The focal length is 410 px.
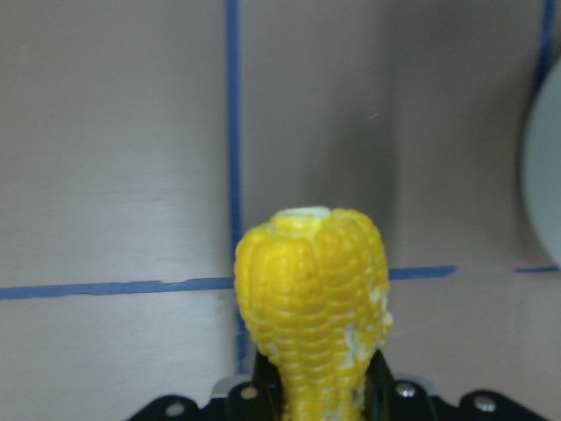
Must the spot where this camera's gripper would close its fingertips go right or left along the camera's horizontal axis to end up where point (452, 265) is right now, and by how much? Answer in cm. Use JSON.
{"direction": "right", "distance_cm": 13.3}

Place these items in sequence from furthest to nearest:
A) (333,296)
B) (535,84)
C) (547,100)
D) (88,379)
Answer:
(88,379)
(535,84)
(547,100)
(333,296)

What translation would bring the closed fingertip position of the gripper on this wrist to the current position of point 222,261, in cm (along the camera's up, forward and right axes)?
(1.6, 17.9, -6.3)

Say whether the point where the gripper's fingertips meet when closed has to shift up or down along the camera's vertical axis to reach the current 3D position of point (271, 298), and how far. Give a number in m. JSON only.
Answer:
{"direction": "up", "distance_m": 0.032}

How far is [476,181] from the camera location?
13.28 inches

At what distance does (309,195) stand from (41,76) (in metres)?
0.23

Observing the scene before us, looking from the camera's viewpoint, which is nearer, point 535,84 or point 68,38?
point 68,38

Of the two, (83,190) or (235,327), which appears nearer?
(83,190)

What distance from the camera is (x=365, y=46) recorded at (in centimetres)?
31.5

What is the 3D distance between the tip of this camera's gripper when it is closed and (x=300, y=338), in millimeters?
43

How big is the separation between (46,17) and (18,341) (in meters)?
0.26

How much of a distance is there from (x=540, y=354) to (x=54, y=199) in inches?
17.35

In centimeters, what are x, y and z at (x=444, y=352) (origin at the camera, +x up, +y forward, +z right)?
(-12.5, 36.2, 14.4)

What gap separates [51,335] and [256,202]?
0.681ft

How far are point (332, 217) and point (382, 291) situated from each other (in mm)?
29

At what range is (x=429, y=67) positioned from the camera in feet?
1.05

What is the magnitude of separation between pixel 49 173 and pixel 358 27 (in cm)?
26.7

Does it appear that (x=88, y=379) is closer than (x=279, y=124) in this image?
No

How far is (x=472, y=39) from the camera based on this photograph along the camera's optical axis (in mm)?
318

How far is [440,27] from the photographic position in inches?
12.41

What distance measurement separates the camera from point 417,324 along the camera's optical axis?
35.7 centimetres

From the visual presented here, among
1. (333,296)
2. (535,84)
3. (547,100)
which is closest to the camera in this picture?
(333,296)

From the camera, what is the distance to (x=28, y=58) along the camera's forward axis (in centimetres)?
30.6

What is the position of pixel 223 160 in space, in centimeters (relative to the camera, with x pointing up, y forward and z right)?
(4.2, 32.5, -4.7)

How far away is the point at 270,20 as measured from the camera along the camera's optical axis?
309 millimetres

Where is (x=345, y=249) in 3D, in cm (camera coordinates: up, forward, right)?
(-1.1, 12.3, 1.9)

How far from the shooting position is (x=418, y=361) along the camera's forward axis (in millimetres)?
362
